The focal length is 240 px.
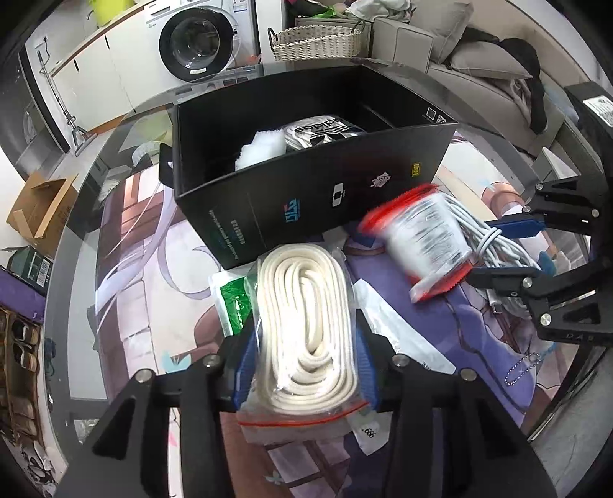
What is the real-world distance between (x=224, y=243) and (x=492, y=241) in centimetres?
17.2

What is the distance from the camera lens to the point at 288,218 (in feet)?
0.427

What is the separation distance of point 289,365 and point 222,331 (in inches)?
2.14

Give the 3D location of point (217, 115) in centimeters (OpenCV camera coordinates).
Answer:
(-7.2, -11.3, 15.8)

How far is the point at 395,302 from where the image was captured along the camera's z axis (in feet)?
0.449

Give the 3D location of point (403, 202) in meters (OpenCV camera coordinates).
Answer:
(0.060, -0.032, 0.133)

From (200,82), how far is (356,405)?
586 millimetres

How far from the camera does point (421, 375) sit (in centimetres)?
6.8

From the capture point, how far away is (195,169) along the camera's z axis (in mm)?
132

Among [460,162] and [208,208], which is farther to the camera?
[460,162]

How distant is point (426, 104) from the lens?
0.131 meters

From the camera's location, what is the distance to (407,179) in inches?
5.89

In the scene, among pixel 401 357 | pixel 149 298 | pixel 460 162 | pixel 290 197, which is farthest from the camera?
pixel 460 162

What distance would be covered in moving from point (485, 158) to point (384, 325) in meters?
0.258

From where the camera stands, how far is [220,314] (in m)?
0.136

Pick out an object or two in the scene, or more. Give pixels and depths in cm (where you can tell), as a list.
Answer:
- green pack (233, 303): 13.7 cm
- silver printed pouch (318, 132): 17.0 cm
- wicker basket (318, 38)
- black box (345, 192): 13.2 cm

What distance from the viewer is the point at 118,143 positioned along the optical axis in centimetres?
30.0

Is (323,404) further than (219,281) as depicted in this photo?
No
